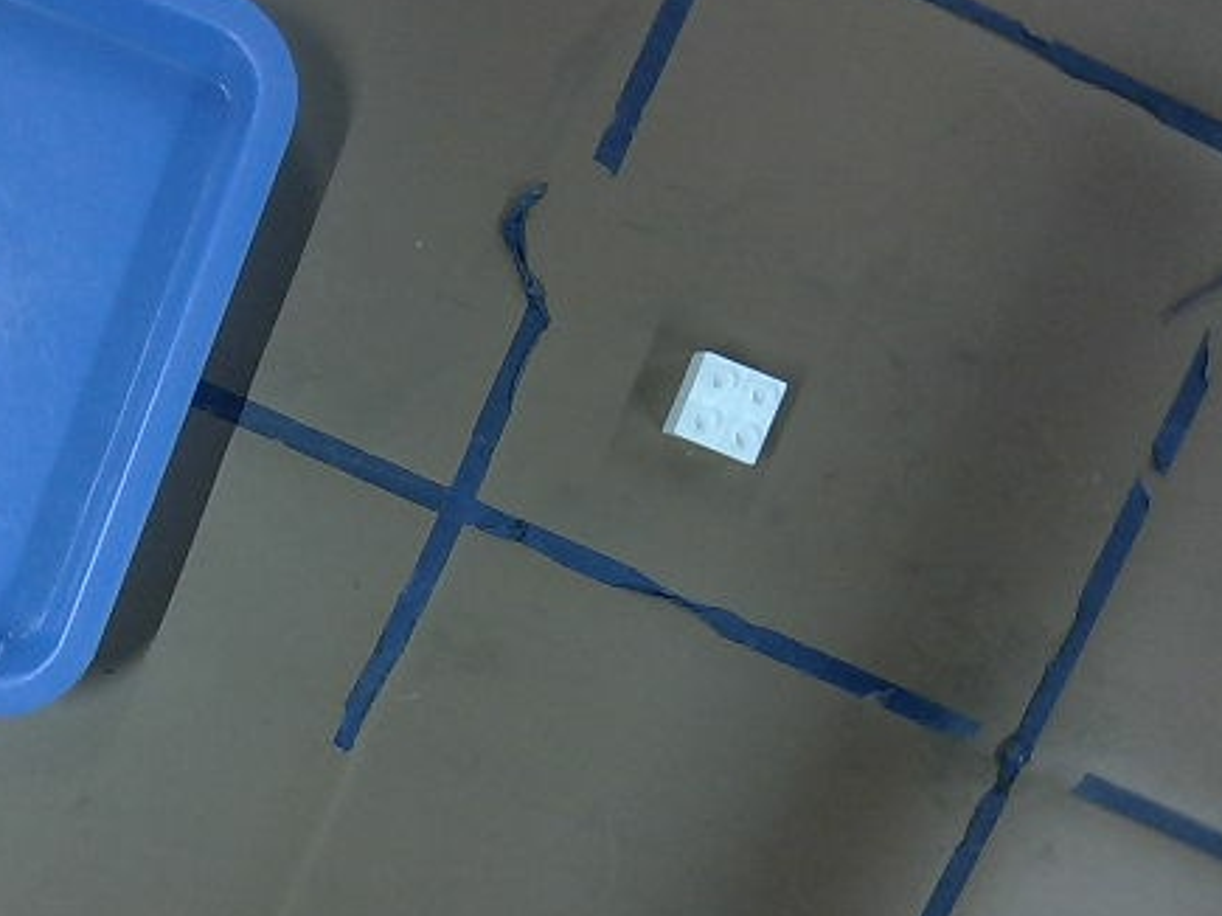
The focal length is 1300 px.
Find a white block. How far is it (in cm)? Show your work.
Position in the image: (728, 403)
Opposite edges: (682, 389), (770, 425)
Apparent size = √((770 − 682)² + (425 − 389)²) = 95 px
Physical size ≈ 3.5 cm
Distance from the camera = focal length × physical size ÷ apparent size = 1300 × 3.5 ÷ 95 = 47.9 cm
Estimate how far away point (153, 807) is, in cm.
49.3
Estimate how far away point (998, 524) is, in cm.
49.6
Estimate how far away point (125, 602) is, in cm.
48.5
